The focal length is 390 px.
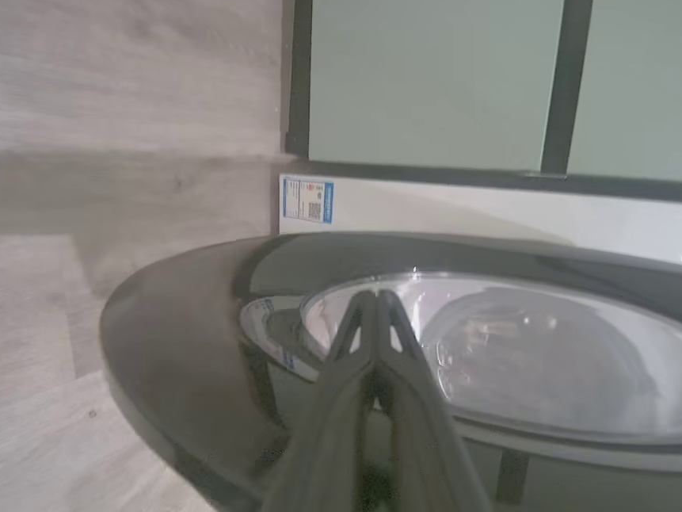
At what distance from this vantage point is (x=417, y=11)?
50.6 cm

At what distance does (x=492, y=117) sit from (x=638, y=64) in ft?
0.534

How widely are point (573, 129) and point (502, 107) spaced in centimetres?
8.9

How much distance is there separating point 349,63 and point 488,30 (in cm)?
19.7

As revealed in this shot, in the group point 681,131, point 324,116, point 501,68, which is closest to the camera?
point 681,131

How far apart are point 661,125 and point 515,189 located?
0.167 m

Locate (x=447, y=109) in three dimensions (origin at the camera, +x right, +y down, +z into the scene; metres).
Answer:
(0.140, -0.193, 0.510)

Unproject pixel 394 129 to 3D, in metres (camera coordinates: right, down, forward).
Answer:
(0.076, -0.177, 0.551)

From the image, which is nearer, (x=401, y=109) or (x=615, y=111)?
(x=615, y=111)

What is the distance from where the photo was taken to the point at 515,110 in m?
0.466

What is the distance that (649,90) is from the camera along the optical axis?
386 mm

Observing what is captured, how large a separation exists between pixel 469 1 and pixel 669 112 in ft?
0.871

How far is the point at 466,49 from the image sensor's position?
483 millimetres

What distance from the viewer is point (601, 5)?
0.397 meters

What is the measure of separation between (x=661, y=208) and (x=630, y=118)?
106 millimetres

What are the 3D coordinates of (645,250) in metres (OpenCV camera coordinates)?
(0.355, -0.008, 0.411)

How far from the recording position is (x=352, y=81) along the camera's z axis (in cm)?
57.6

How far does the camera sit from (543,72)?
44.3cm

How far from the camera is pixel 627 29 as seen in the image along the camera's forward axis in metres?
0.388

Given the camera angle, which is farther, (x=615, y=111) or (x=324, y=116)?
(x=324, y=116)

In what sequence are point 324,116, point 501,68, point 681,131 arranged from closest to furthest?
point 681,131, point 501,68, point 324,116

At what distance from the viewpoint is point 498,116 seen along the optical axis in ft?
1.566

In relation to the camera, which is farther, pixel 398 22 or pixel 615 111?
pixel 398 22
